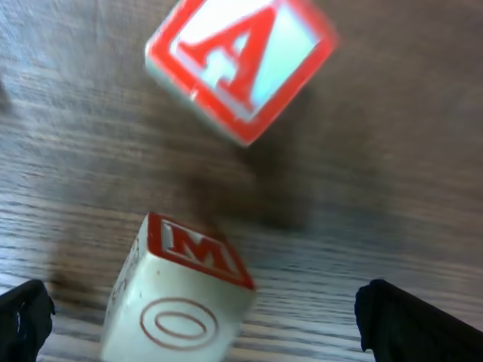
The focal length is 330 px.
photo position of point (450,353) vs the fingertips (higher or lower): Lower.
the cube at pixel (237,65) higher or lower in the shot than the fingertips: Higher.
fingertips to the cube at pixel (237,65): 0.7cm right, 6.4cm up and 0.1cm forward.
